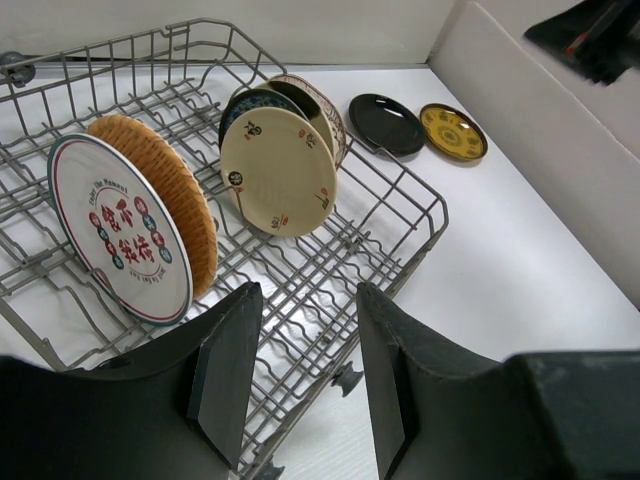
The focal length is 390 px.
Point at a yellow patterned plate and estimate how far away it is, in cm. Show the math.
Pixel: (452, 131)
Endpoints: (418, 116), (487, 150)
Span in pixels = sqrt((487 - 418)^2 + (150 - 116)^2) = 77 px
Physical span: about 15.0 cm
Distance = focal length * physical span / span in pixels = 390 * 15.0 / 77 = 76.0 cm
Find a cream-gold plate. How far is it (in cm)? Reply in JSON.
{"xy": [280, 172], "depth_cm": 44.9}
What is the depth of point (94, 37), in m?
0.54
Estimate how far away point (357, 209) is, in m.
0.57
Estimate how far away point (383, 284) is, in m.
0.51
